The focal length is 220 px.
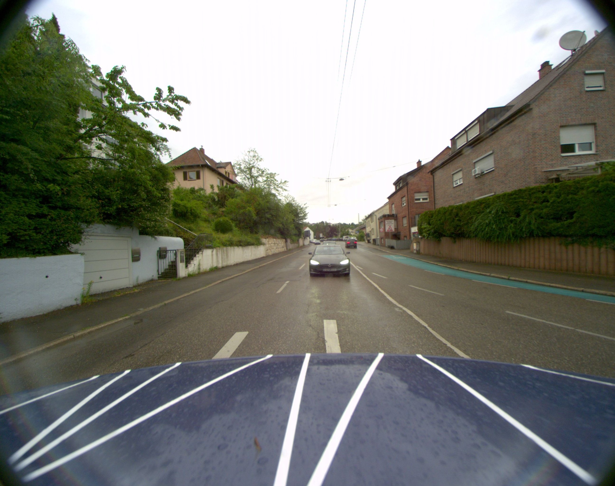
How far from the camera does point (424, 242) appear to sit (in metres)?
19.9

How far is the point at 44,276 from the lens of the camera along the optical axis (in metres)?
5.51

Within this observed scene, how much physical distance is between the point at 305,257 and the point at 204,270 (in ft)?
36.9

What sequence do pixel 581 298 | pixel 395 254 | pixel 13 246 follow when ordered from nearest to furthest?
1. pixel 13 246
2. pixel 581 298
3. pixel 395 254

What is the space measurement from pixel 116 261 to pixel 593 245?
63.3 ft

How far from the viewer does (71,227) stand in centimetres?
593

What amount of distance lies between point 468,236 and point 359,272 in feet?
25.5

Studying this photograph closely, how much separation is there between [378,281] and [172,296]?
26.1 ft

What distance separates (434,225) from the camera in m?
16.7

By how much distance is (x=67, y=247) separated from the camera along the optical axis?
6053 millimetres

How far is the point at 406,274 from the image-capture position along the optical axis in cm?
1086

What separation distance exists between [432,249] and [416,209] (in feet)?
36.9

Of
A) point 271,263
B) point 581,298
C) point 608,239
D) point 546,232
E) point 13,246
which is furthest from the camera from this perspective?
point 271,263

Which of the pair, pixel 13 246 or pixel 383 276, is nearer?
pixel 13 246

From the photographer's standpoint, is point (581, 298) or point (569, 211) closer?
point (581, 298)

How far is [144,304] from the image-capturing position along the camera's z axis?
690cm

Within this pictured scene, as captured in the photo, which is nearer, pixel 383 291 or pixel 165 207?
pixel 383 291

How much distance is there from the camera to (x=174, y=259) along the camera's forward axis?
39.1 feet

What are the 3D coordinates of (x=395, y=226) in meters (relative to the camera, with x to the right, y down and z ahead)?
(13.65, -2.96, 33.90)

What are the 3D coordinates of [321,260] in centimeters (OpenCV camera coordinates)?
(59, 73, 1032)

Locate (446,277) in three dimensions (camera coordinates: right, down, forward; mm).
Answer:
(6408, 1502, 10054)

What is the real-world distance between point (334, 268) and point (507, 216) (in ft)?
30.7

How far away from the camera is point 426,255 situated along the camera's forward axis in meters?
19.4
